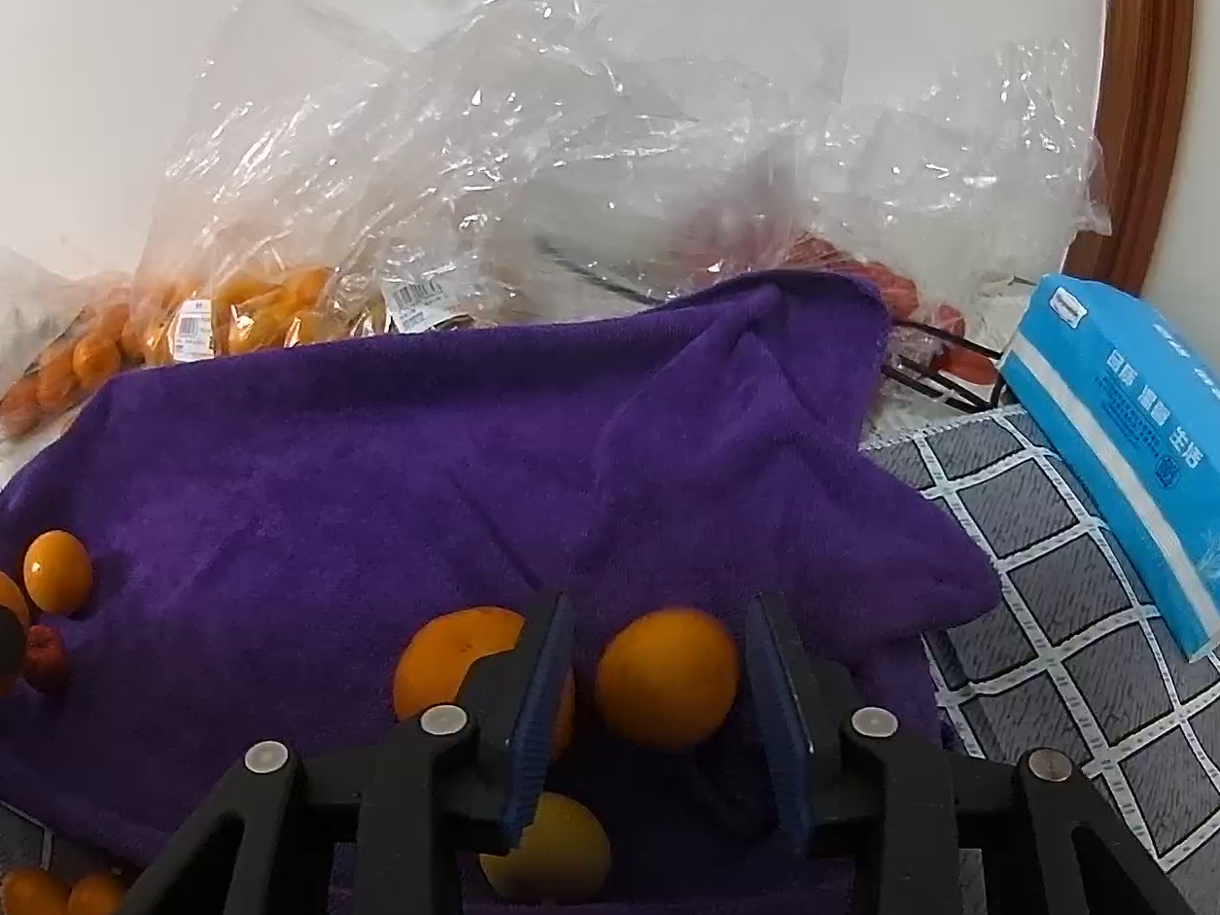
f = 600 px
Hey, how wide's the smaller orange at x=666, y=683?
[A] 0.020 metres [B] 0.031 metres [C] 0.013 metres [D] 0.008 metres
[B]

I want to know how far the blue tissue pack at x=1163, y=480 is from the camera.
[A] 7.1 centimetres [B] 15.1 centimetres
[B]

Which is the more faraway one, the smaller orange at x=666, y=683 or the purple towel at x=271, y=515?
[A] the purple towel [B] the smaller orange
[A]

